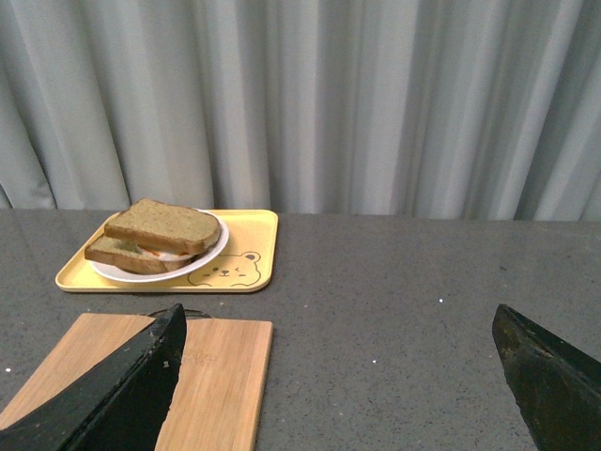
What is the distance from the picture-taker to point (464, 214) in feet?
2.434

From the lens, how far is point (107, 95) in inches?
25.19

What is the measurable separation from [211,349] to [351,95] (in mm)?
478

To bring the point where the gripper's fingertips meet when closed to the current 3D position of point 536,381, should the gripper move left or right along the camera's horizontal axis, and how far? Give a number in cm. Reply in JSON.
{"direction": "right", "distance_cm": 4.5}

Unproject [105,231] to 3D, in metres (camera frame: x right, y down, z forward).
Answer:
(-0.271, 0.002, 0.516)

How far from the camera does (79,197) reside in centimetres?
71.3

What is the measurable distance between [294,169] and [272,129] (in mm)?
85

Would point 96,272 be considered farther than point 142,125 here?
No

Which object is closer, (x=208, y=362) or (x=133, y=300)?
(x=208, y=362)

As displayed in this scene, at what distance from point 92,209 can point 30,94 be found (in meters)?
0.229

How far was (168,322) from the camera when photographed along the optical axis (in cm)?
8.8

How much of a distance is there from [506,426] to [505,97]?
51.9 centimetres

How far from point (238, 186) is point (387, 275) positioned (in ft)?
1.091

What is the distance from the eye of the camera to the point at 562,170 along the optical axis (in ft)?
2.136

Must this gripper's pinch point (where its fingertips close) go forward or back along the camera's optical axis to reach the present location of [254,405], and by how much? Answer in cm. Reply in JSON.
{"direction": "forward", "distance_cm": 24.7}

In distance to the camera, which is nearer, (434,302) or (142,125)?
(434,302)

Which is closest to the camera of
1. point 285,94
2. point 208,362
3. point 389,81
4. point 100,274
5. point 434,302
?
point 208,362

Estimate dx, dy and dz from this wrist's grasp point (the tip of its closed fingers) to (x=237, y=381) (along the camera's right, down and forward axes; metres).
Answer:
(-0.071, 0.128, 0.270)

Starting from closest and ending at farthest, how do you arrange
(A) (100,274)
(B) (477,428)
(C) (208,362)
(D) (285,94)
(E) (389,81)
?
(B) (477,428), (C) (208,362), (A) (100,274), (E) (389,81), (D) (285,94)

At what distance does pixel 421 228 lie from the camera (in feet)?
2.222

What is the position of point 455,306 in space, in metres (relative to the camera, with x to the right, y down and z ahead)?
(0.205, 0.101, 0.494)

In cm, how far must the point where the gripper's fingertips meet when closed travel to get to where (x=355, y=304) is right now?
41.0

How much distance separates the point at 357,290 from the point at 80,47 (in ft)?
1.855

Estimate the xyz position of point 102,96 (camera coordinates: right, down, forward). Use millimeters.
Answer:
(-343, -232, 642)

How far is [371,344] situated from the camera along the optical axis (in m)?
0.438

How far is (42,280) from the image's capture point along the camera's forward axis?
55.9cm

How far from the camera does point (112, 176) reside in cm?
69.3
